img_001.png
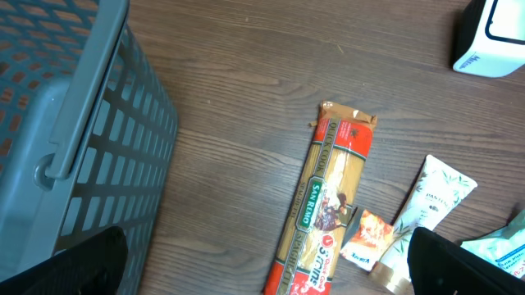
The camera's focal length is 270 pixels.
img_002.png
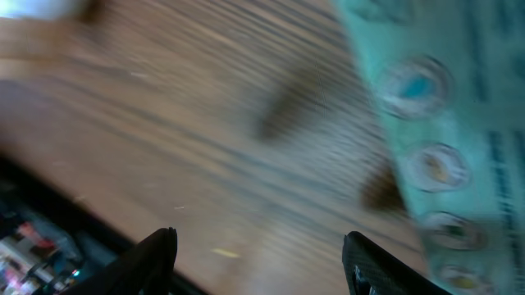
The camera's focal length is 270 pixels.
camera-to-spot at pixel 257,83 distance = 9.0cm.
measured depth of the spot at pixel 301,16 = 7.1cm.
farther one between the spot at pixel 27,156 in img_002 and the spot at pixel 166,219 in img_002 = The spot at pixel 27,156 in img_002.
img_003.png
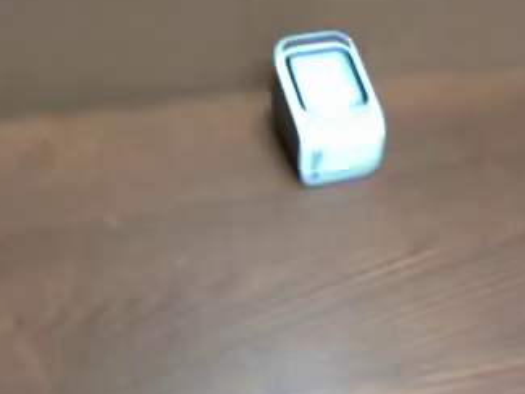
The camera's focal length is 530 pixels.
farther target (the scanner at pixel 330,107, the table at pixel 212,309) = The scanner.
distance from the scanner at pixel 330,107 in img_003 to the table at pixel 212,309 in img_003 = 22.4cm.
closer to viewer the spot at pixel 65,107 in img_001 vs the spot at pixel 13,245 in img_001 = The spot at pixel 65,107 in img_001.
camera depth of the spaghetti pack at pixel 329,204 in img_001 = 37.8cm.
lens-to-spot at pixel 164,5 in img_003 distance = 54.3cm.
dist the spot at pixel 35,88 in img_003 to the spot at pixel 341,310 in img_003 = 40.4cm.
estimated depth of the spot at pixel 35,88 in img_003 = 57.3cm.
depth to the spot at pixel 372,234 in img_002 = 10.7cm.
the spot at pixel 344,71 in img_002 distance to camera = 7.5cm.
